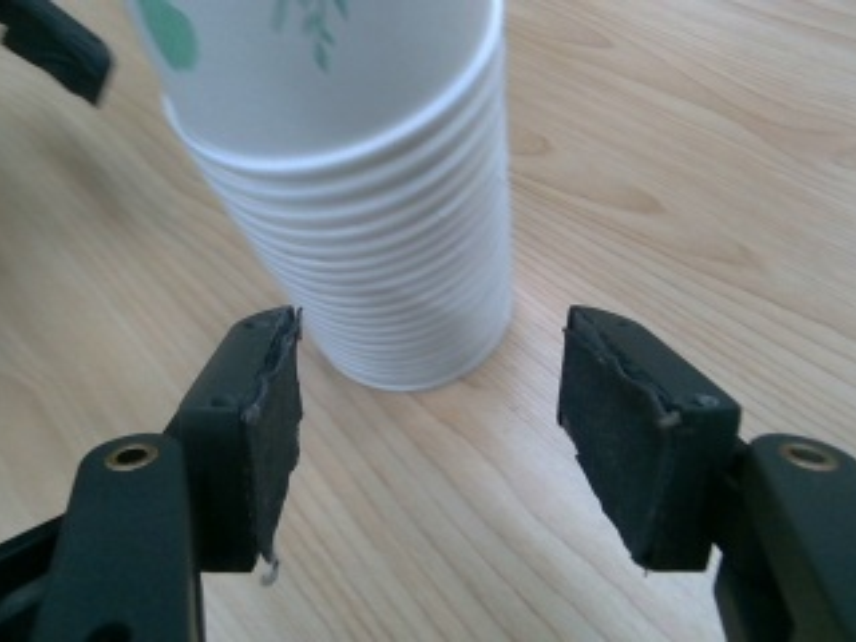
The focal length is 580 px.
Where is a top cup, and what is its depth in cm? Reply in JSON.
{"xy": [303, 81], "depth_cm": 9.3}
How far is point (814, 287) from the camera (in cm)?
18.5
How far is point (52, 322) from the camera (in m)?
0.243
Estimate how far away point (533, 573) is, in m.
0.162
